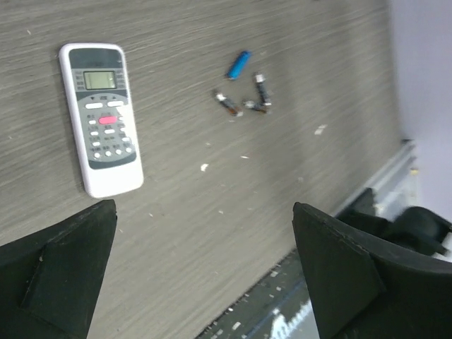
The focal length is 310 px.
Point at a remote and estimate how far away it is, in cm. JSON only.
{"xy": [91, 61], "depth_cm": 25.7}
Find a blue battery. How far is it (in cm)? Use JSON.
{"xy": [243, 58], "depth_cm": 36.8}
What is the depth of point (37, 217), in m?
0.259
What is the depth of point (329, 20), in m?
0.477
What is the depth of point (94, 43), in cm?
27.3
